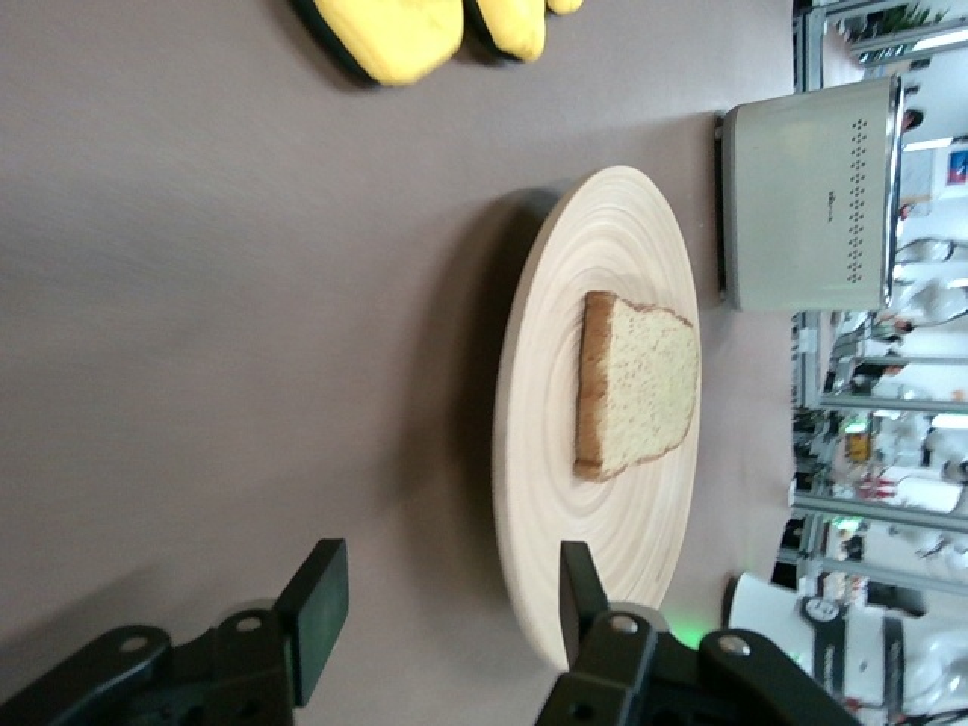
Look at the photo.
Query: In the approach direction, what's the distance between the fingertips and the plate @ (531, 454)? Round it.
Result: Estimated 15 centimetres.
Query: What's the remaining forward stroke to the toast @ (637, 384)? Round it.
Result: 23 centimetres.
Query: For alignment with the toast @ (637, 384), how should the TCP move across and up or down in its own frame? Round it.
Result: Shift 11 centimetres to the right and 3 centimetres up.
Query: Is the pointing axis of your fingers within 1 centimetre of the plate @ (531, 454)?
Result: No.
